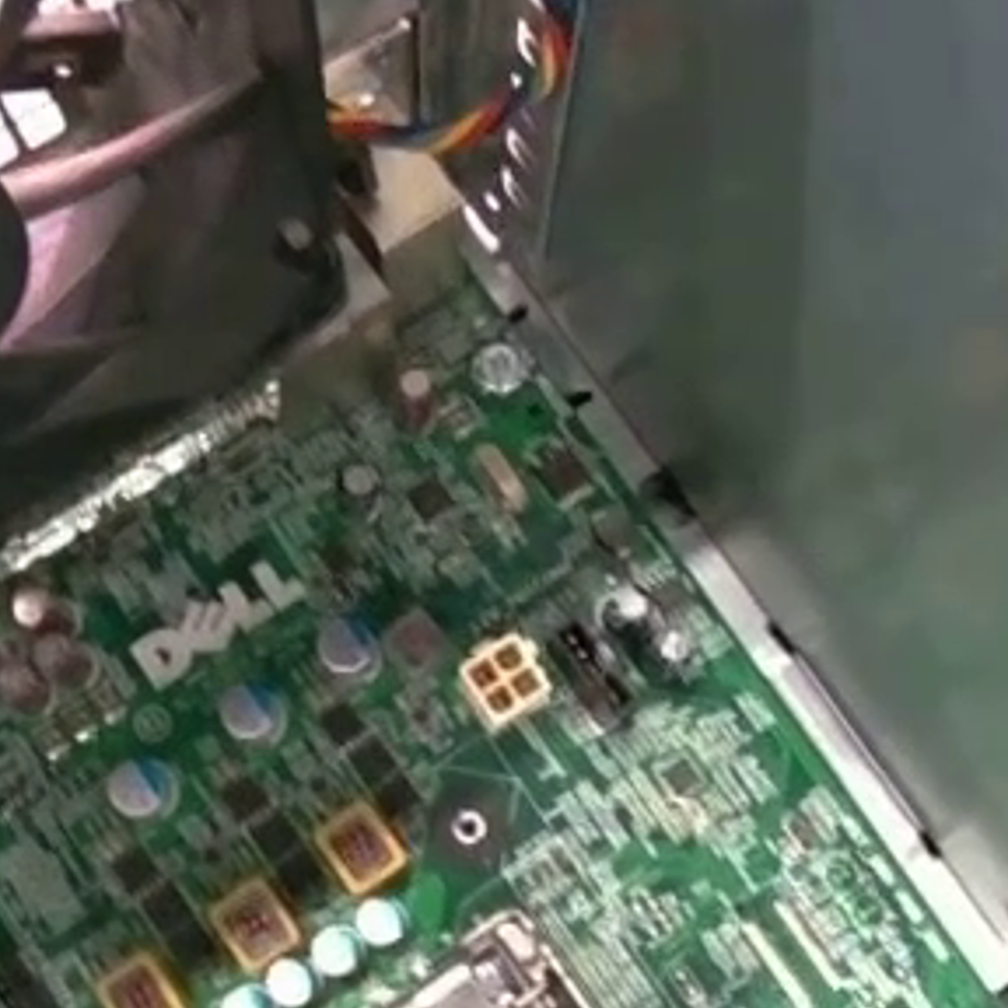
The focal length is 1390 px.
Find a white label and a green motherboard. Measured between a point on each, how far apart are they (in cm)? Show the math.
White label: at (239, 607), depth ≈ 20.8 cm
Green motherboard: at (295, 869), depth ≈ 20.2 cm
Gap in the image plane ≈ 4.0 cm
Depth gap = 20.8 - 20.2 = 0.6 cm
Straight-line distance = √(gap in the image plane² + depth gap²) = √(4.0² + 0.6²) = 4.0 cm
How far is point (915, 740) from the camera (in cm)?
20.0
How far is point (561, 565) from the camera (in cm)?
21.3
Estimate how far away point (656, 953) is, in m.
0.204
